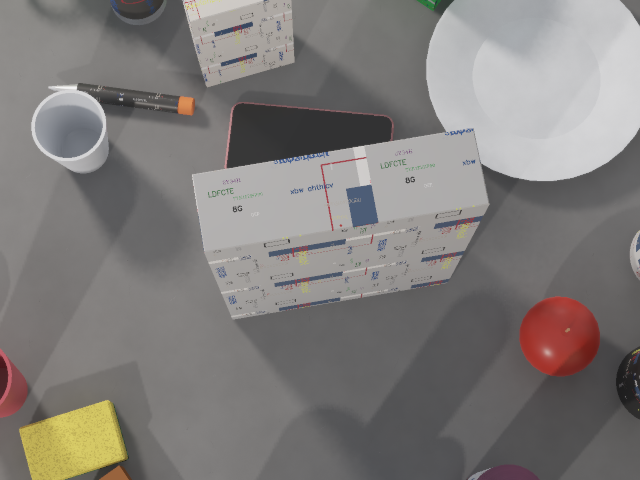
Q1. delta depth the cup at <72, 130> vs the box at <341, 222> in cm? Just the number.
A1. 33.0

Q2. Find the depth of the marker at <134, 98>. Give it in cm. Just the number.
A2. 123.7

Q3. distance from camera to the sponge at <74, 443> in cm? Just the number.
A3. 115.7

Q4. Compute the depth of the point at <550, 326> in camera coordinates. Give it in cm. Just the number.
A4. 114.1

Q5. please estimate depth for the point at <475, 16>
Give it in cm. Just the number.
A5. 126.0

